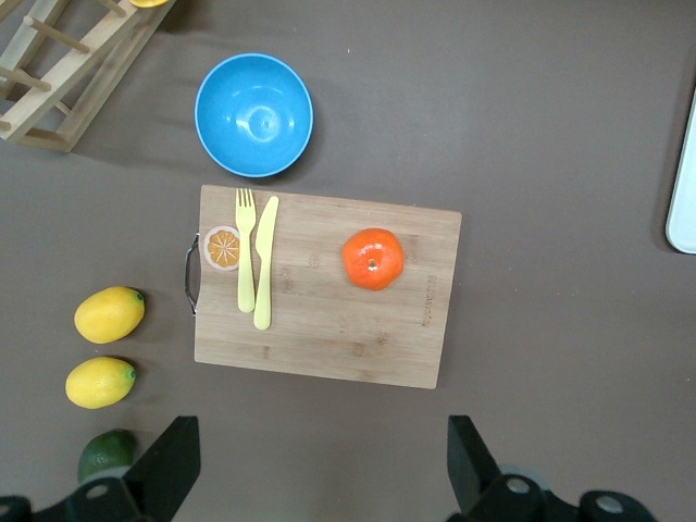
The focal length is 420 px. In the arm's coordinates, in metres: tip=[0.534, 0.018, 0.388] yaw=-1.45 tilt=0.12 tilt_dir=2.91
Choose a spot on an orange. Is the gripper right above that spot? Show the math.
Orange: at (373, 255)
Spot straight below the gripper: (354, 263)
Gap right in the image ≈ 0.022 m
Gap up in the image ≈ 0.009 m
Image right, in the arm's axes = (cos(yaw), sin(yaw)) = (cos(-1.45), sin(-1.45)) = (0.121, -0.993)
Image up, in the arm's axes = (-sin(yaw), cos(yaw)) = (0.993, 0.121)
Move = gap right · image right + gap up · image up = 0.022 · (0.121, -0.993) + 0.009 · (0.993, 0.121) = (0.012, -0.021) m
New position = tip + move = (0.534, 0.018) + (0.012, -0.021) = (0.546, -0.003) m
Length of the move = √(0.012² + (-0.021)²) = 0.024 m
Lined up (within 0.02 m)? 0.024 ≥ 0.02, so no
